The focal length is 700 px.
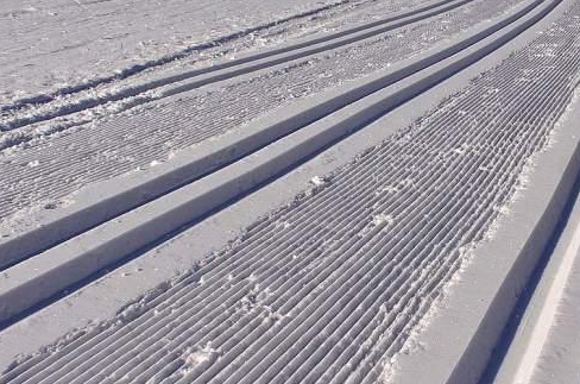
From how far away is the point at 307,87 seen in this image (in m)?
5.93

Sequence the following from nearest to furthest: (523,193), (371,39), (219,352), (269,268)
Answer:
(219,352)
(269,268)
(523,193)
(371,39)

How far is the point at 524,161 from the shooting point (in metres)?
4.22

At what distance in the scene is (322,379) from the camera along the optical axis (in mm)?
2452

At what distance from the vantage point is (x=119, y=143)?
464cm

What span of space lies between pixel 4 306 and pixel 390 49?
17.8 feet

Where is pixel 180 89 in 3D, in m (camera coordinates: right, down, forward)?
(-0.89, -0.85, 5.91)

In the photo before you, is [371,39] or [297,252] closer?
[297,252]

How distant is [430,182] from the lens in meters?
3.99

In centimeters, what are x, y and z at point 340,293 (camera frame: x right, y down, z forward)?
(21, 41, 295)

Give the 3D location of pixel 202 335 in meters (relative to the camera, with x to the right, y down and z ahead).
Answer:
(-0.31, 0.52, 2.72)

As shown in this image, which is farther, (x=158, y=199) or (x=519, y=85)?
(x=519, y=85)

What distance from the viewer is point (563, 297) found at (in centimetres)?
281

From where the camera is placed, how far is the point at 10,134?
4.85 metres

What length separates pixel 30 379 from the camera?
2553mm

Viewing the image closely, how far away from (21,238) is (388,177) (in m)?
1.90

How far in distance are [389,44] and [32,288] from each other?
18.2 ft

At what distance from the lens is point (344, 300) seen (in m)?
2.90

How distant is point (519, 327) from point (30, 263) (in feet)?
6.75

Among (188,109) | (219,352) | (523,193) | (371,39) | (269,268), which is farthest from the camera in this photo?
(371,39)

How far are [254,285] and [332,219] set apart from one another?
2.32 feet

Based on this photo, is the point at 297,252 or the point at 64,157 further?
the point at 64,157

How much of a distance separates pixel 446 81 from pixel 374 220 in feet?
10.0
